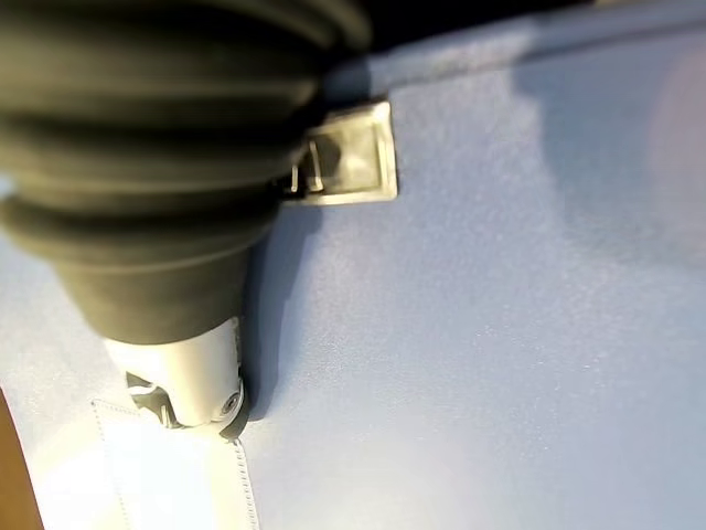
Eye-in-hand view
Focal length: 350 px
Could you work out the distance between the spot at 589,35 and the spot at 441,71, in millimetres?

26 mm

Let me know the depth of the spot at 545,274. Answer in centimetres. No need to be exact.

8 cm

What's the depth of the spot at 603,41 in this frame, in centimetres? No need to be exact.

6 cm

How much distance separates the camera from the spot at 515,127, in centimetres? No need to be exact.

7 cm

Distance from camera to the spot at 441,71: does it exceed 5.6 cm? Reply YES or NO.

YES

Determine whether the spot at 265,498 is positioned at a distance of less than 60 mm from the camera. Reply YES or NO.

NO

